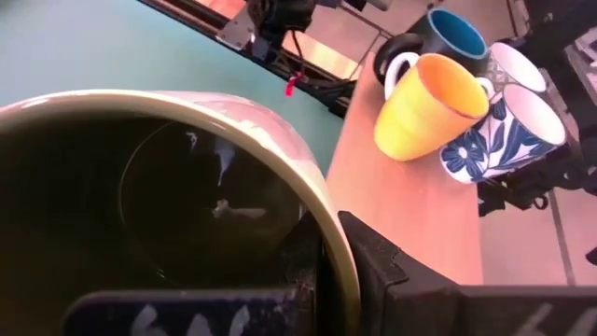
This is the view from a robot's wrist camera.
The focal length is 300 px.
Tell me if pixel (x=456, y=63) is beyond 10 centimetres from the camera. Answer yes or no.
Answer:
Yes
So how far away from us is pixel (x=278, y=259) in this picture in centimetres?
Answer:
Approximately 6.9 centimetres.
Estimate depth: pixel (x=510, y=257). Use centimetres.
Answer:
Maybe 184.5 centimetres.
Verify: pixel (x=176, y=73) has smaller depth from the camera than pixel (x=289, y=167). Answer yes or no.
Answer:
No
